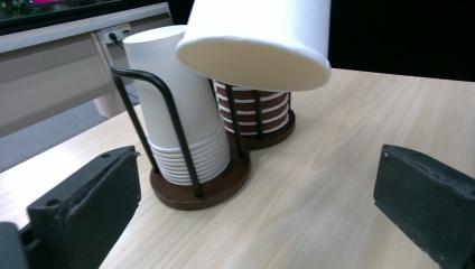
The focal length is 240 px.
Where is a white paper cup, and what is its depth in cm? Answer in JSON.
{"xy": [252, 45], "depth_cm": 9.0}
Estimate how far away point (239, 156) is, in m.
0.258
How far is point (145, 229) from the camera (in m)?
0.211
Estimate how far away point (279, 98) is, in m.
0.270
